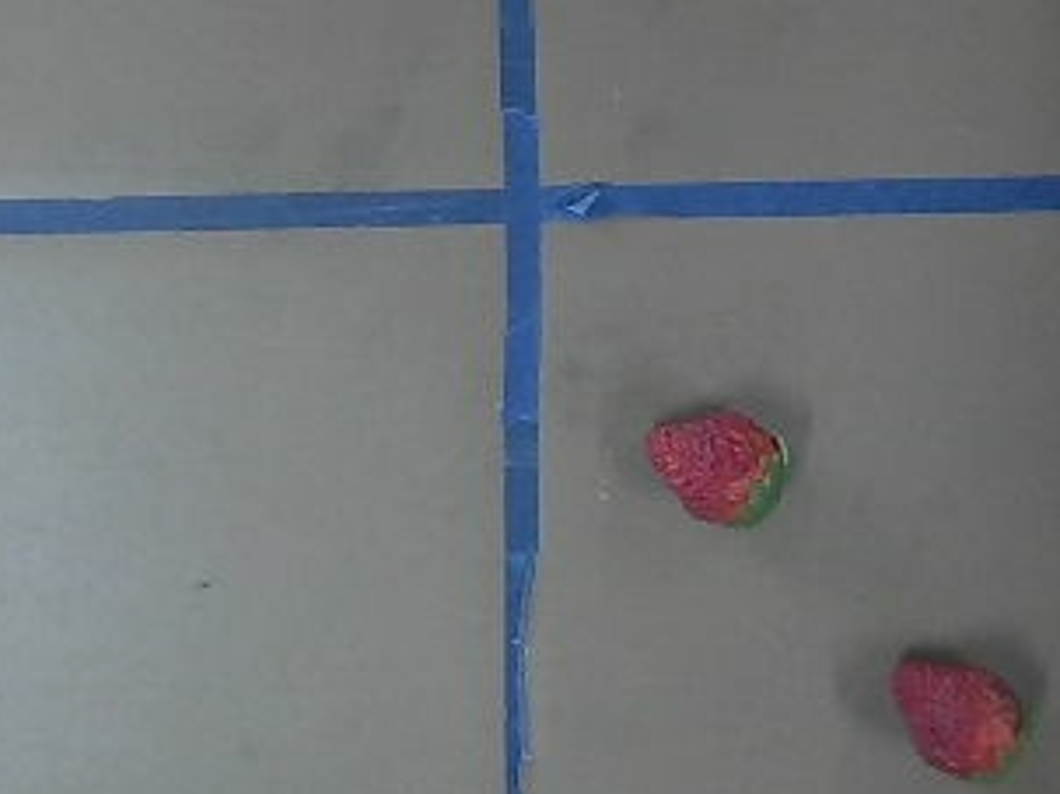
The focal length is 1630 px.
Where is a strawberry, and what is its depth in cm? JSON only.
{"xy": [722, 463], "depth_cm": 43.7}
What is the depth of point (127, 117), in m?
0.45
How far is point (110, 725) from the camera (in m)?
0.48
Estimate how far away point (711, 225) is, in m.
0.45
